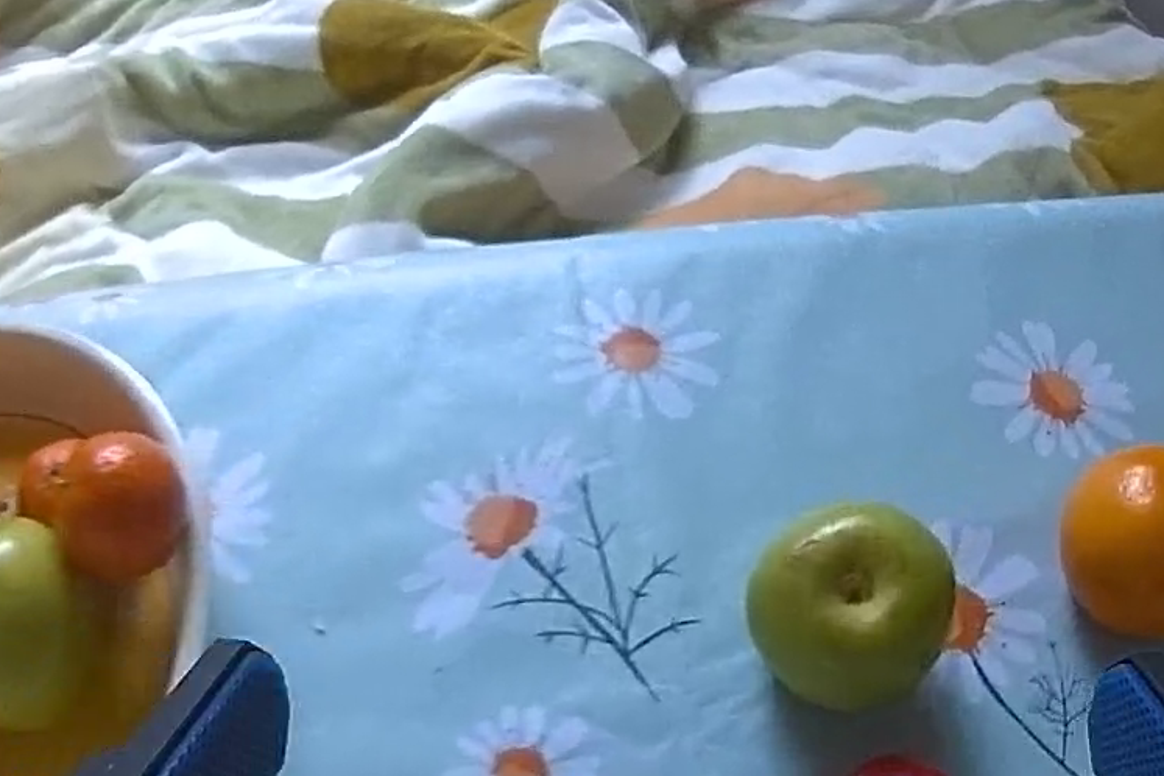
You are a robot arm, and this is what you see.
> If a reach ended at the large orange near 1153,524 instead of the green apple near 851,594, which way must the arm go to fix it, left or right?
left
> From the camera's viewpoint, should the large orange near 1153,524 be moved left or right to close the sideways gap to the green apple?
left
